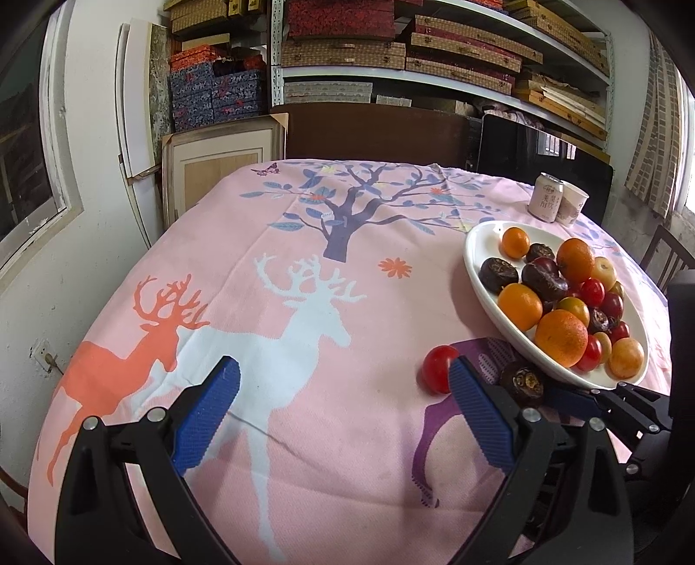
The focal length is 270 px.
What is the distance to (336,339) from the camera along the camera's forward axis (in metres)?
0.191

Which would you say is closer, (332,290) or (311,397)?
(311,397)

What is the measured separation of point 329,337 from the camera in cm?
19.2

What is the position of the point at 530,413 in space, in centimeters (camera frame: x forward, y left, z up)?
(6.5, -6.2, -4.2)

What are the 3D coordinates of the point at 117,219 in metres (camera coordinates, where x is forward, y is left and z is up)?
(0.856, 1.019, 0.303)

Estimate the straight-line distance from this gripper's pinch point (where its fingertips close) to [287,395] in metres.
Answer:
0.053

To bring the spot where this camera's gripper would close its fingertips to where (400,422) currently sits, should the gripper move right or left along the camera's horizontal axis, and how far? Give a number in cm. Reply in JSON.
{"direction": "right", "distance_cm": 3.5}

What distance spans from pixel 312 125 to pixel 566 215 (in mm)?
1033

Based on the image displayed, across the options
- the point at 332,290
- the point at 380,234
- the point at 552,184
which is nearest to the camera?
the point at 332,290

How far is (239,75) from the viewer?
3.011 ft

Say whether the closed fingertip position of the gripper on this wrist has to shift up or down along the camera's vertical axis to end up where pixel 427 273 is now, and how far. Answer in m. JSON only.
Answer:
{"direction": "up", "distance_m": 0.048}

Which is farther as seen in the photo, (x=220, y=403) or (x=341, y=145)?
(x=341, y=145)

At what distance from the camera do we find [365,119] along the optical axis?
3.290 ft

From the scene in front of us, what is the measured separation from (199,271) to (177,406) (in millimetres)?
198

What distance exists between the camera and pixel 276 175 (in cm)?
50.5

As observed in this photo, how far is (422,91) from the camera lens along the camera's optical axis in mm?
990

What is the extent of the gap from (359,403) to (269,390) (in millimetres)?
56

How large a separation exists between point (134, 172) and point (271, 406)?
53.36 inches

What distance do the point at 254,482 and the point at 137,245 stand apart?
136.6cm

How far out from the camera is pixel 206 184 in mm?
1075

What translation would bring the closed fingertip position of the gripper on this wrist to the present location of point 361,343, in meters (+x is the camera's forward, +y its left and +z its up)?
(0.060, -0.013, -0.006)

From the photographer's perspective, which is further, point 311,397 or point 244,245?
point 244,245

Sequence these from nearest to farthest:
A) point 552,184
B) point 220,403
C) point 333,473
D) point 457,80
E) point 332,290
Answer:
point 220,403, point 333,473, point 332,290, point 552,184, point 457,80

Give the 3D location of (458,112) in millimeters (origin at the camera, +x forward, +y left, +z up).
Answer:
(988, -543, 827)

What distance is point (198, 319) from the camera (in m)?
0.194

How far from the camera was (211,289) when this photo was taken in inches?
8.71

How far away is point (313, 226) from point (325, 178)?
0.184 meters
